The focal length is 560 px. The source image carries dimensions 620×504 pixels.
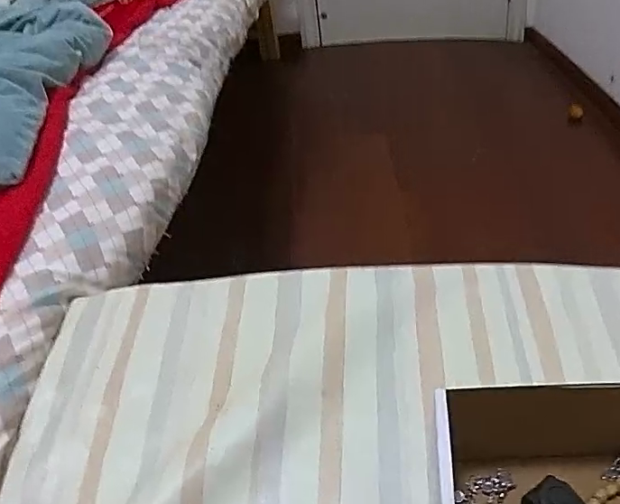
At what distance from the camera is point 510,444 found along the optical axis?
0.911 feet

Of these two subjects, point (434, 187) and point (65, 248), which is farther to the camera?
point (434, 187)

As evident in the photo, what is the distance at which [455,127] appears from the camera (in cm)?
156.5

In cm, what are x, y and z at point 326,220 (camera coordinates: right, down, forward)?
(3.6, -7.2, 126.3)

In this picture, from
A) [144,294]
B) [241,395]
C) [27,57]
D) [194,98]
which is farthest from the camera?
[194,98]

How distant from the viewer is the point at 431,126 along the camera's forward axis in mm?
1588

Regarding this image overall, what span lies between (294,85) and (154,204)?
1.452m

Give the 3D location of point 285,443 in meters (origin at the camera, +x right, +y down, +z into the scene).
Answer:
(-0.015, 0.113, 0.316)

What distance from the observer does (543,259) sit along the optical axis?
3.589 feet

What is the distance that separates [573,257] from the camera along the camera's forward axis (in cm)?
109.2

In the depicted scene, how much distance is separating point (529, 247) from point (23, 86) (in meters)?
0.988

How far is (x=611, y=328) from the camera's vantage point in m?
0.361

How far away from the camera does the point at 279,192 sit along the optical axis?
1376 mm

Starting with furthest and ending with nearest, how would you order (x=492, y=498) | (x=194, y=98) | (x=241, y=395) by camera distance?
(x=194, y=98), (x=241, y=395), (x=492, y=498)

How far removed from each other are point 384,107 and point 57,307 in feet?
4.706

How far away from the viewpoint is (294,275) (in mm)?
440

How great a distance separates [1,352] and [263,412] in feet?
0.715

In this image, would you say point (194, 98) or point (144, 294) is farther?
point (194, 98)

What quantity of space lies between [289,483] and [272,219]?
1.023 m

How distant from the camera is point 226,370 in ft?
1.216

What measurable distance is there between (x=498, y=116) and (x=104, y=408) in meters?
1.544

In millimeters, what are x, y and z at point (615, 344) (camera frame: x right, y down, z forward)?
(217, 56, 349)

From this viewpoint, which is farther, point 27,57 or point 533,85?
point 533,85
